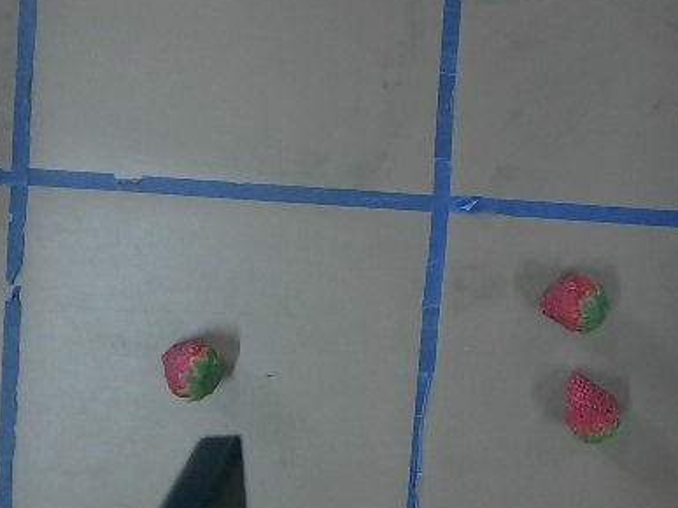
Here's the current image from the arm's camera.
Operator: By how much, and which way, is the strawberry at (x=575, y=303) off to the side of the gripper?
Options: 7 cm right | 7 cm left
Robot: 7 cm right
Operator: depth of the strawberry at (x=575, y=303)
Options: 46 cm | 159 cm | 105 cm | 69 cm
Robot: 46 cm
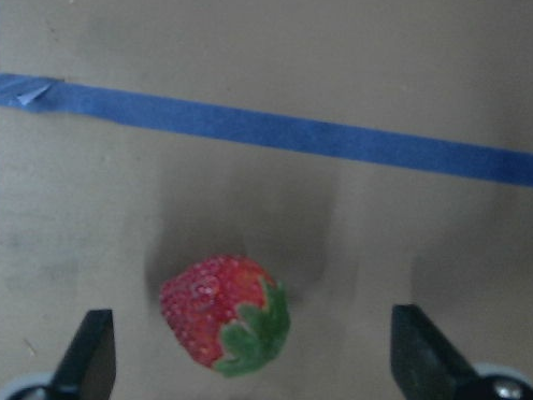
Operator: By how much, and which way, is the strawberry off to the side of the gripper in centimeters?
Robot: 1 cm left
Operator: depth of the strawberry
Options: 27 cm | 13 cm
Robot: 13 cm
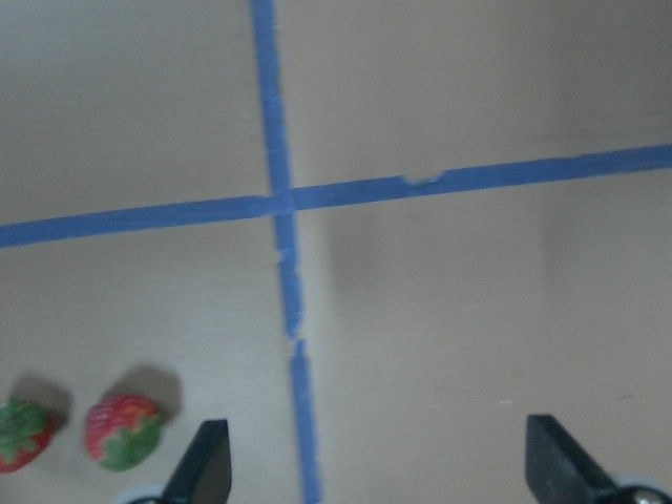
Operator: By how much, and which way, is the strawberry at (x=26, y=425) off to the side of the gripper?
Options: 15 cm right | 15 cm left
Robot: 15 cm left
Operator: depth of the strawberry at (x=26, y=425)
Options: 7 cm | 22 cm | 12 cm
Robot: 22 cm
